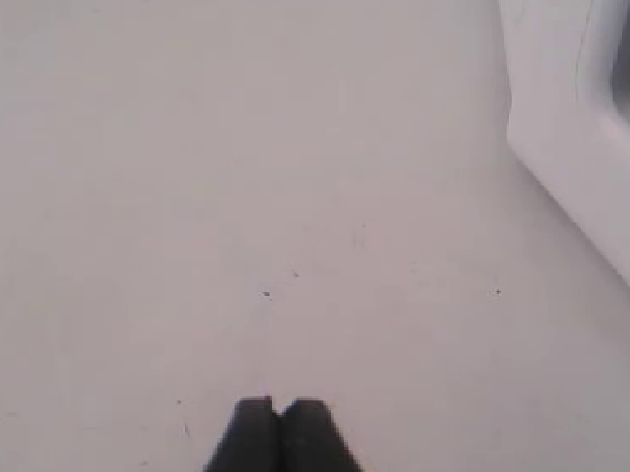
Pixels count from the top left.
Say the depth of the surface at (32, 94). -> It's roughly 42.9 cm from the lens.
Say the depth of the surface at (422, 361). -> It's roughly 29.4 cm from the lens.
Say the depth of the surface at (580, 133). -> It's roughly 31.2 cm from the lens.
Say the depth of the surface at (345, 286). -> It's roughly 32.2 cm from the lens.
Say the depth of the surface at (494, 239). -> It's roughly 34.4 cm from the lens.
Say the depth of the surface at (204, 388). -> It's roughly 28.1 cm from the lens.
